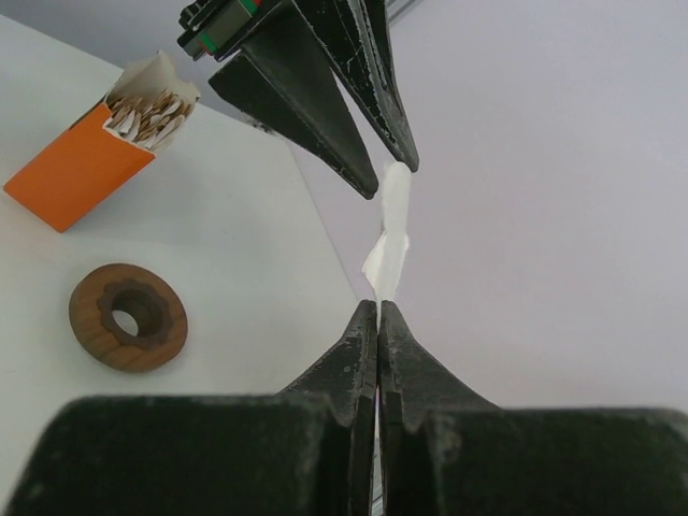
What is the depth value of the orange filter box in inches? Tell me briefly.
In camera coordinates, the orange filter box has a depth of 14.2 inches.
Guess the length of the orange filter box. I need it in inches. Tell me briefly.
The length of the orange filter box is about 7.1 inches.
